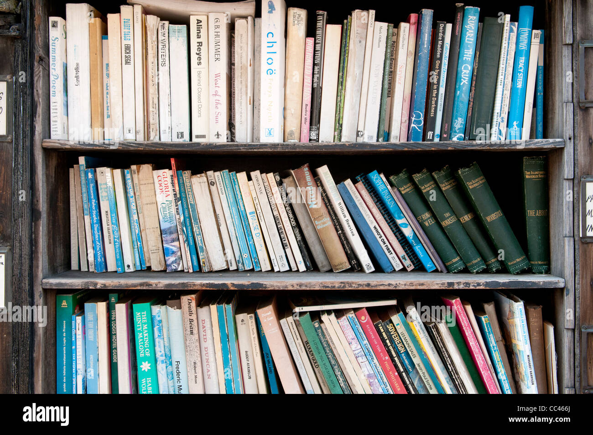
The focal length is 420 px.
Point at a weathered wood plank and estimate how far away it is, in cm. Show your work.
Location: (302, 146)
Endpoints: (46, 146), (562, 146)
Size in pixels = 562 - 46 = 516 px
Real size ~ 85.4 cm
Distance = focal length * real size / size in pixels = 420 * 85.4 / 516 = 69.5 cm
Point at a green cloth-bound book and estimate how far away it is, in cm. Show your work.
Location: (537, 213)
Endpoints: (533, 158), (541, 273)
Size in pixels = sqrt((541 - 533)**2 + (273 - 158)**2) = 115 px
Real size ~ 19.9 cm
Distance = focal length * real size / size in pixels = 420 * 19.9 / 115 = 72.7 cm
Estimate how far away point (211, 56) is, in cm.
71.4
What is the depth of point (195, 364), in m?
0.73
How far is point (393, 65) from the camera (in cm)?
72.9
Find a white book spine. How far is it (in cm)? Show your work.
Location: (79, 70)
Endpoints: (77, 4), (79, 139)
Size in pixels = sqrt((79 - 77)**2 + (139 - 4)**2) = 135 px
Real size ~ 22.9 cm
Distance = focal length * real size / size in pixels = 420 * 22.9 / 135 = 71.2 cm
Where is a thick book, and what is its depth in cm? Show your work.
Location: (519, 73)
Endpoints: (513, 138), (527, 6)
Size in pixels = sqrt((527 - 513)**2 + (138 - 6)**2) = 133 px
Real size ~ 22.5 cm
Distance = focal length * real size / size in pixels = 420 * 22.5 / 133 = 71.1 cm
